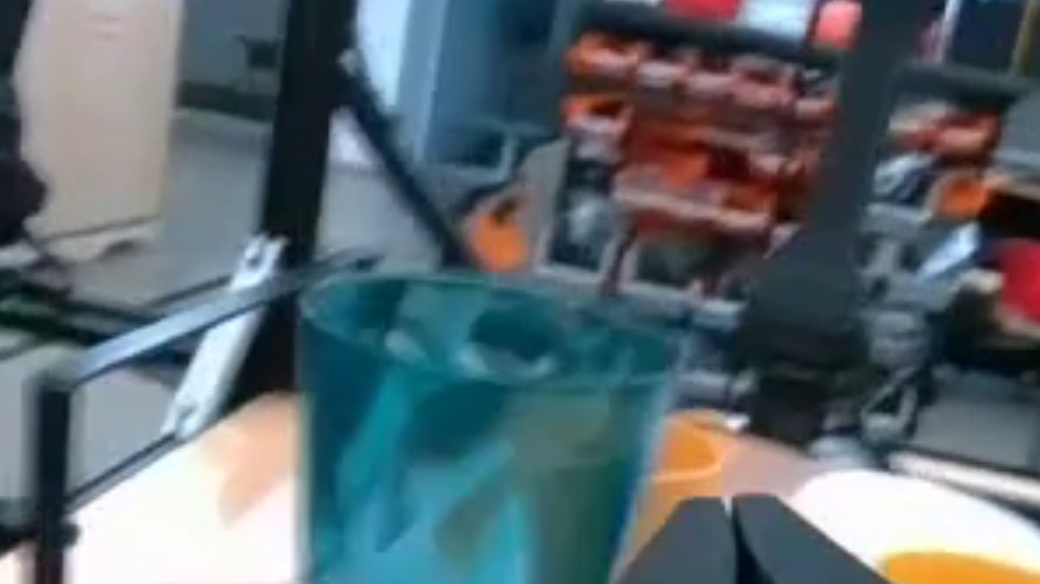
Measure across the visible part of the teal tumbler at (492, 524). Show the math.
True size ≈ 7.2 cm
Endpoints: (304, 523), (629, 526)
Size in the image = √((629 − 304)² + (526 − 523)²) = 325 px
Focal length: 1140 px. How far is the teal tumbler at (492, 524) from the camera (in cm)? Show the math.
Depth = focal length × true size / size in the image = 1140 × 7.2 / 325 = 25.3 cm
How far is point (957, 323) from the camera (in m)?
2.369
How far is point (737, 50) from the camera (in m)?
2.328
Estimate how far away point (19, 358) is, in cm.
324.5
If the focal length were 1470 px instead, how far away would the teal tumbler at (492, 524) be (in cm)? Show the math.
Depth = focal length × true size / size in the image = 1470 × 7.2 / 325 = 32.6 cm
